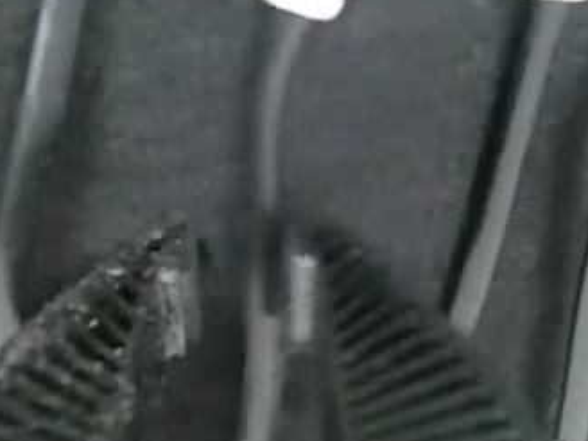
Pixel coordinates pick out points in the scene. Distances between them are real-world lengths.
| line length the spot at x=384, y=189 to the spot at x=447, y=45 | 0.022 m |
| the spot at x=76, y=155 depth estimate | 0.104 m |
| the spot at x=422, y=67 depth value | 0.108 m |
